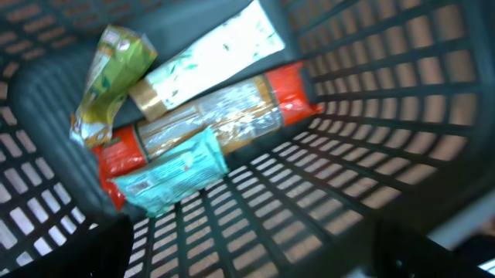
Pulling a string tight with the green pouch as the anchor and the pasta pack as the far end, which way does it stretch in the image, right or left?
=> right
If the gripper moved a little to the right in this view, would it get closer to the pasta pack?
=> no
